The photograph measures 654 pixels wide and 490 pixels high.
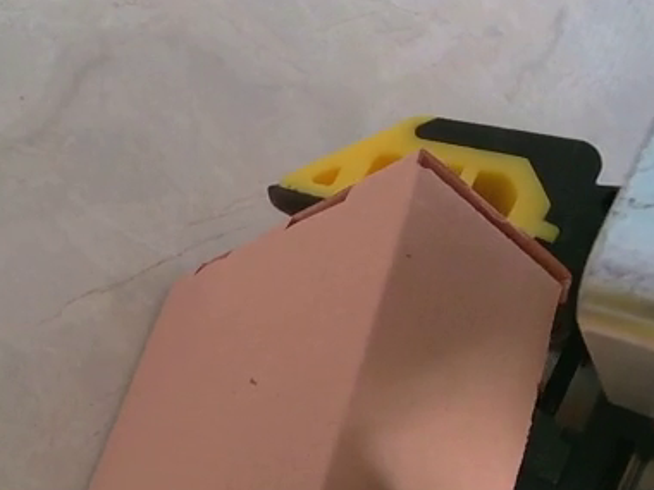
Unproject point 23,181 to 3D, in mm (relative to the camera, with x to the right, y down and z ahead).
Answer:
(-80, -17, 172)

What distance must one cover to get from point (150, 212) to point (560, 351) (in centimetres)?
11.5

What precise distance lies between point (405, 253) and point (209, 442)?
0.051 m

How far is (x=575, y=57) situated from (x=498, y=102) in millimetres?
88

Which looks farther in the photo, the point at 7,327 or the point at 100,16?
the point at 100,16

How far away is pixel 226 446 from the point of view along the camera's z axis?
0.377 feet

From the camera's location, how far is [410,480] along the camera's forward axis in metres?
0.096

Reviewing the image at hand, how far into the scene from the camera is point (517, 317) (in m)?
0.116

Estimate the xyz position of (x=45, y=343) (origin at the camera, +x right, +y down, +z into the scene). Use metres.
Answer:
(-0.072, 0.025, 0.165)

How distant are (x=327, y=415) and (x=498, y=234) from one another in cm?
4.2

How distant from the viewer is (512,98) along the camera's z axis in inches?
13.23

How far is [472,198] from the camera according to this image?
4.42 inches

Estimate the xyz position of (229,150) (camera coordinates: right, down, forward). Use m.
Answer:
(-0.032, -0.031, 0.219)

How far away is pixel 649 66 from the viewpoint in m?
0.448

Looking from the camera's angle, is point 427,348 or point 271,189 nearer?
point 427,348

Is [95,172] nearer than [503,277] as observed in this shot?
No

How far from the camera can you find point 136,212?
0.192 meters

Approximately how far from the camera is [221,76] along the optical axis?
0.225m

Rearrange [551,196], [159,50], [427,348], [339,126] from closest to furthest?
1. [427,348]
2. [551,196]
3. [159,50]
4. [339,126]

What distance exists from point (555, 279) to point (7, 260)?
0.128m

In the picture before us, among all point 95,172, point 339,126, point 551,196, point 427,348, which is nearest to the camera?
point 427,348

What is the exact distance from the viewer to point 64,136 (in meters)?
0.183

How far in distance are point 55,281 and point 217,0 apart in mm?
116
